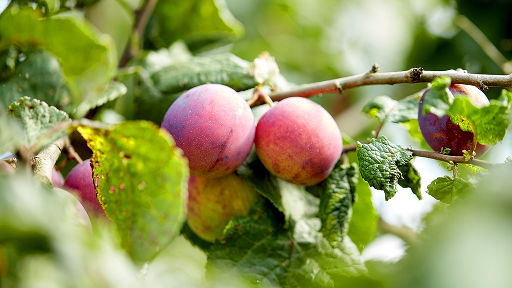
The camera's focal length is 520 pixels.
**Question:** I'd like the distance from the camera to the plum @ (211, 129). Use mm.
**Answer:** ~249 mm

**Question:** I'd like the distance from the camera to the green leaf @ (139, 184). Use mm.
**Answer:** ~205 mm

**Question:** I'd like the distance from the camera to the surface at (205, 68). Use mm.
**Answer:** ~310 mm

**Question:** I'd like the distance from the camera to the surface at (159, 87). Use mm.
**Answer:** ~313 mm

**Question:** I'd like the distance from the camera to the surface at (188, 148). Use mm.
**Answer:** ~247 mm

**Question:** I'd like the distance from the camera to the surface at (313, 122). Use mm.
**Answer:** ~267 mm

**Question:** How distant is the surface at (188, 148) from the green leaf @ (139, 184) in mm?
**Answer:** ~46 mm

